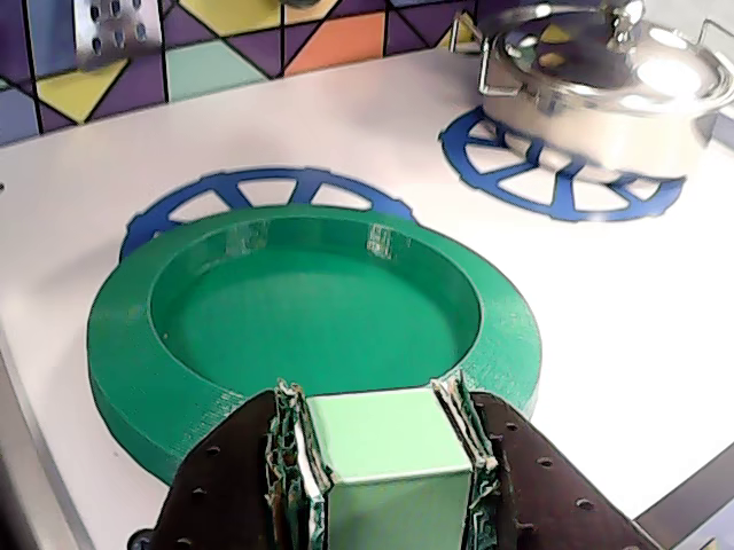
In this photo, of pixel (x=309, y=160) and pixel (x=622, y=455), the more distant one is pixel (x=309, y=160).
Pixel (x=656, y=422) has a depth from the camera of 20.6 centimeters.
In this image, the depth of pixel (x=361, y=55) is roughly 40.0 centimeters.
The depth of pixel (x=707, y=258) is 28.0 centimeters.
